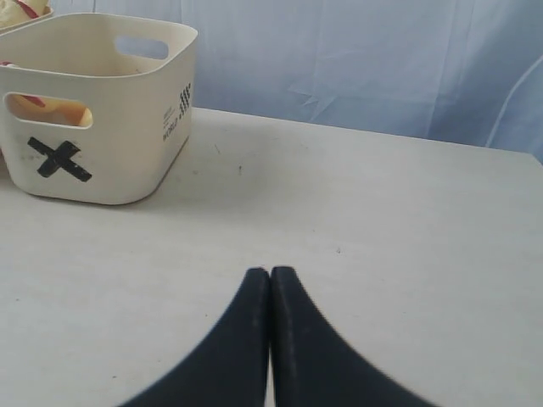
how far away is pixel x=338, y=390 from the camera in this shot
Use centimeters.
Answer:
About 6.2 cm.
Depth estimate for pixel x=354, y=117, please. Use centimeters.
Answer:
I'd estimate 78.3 cm.
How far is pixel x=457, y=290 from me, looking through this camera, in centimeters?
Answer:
It's about 38.6 cm away.
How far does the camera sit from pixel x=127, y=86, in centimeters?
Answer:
Roughly 36.7 cm from the viewpoint.
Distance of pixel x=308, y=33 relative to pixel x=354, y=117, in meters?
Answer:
0.174 m or so.
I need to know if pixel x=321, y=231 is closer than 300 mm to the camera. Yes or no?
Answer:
no
